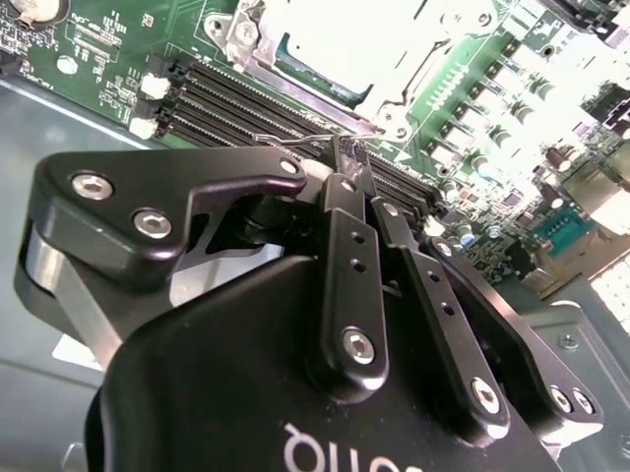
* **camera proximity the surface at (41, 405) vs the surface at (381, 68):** The surface at (41, 405).
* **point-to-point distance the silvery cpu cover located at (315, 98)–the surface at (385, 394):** 5.4 inches.
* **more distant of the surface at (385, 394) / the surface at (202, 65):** The surface at (202, 65).
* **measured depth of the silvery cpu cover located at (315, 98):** 6.9 inches.
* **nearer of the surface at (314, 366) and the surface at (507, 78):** The surface at (314, 366).
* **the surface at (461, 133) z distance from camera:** 7.1 inches.
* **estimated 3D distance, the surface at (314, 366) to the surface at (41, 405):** 3.0 inches.
